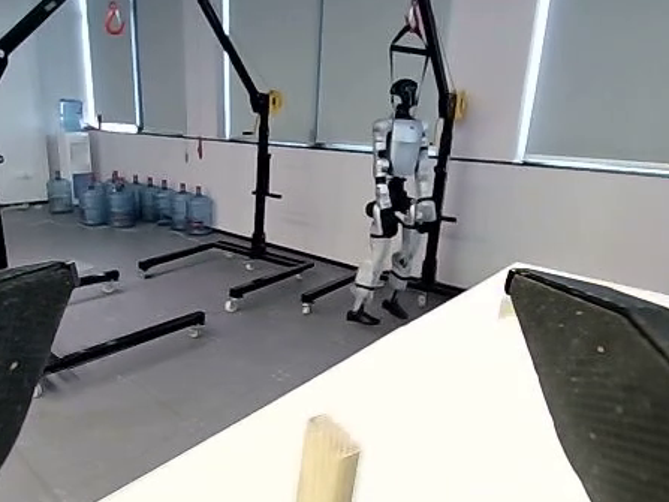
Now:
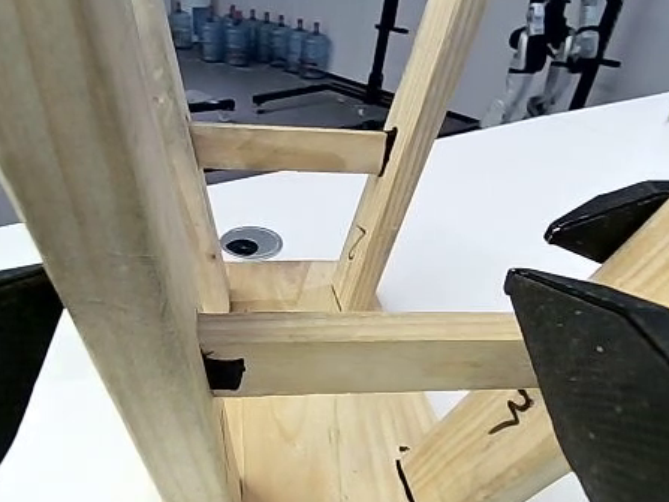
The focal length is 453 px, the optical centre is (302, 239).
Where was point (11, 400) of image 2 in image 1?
on the gripper
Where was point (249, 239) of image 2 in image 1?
out of view
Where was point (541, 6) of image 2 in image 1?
[384, 186]
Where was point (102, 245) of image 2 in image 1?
out of view
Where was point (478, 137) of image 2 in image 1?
[343, 370]
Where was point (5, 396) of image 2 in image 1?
on the gripper
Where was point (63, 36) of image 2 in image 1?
out of view
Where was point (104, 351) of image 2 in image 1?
out of view
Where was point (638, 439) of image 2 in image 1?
on the gripper
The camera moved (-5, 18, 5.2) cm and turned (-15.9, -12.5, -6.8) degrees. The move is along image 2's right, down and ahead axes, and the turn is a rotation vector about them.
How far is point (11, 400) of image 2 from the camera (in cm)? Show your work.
In image 1: it moves with the camera, so can't triangulate
Depth ≈ 7.3 cm
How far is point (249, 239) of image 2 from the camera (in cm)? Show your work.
In image 1: out of view, so can't triangulate
Depth ≈ 41.6 cm
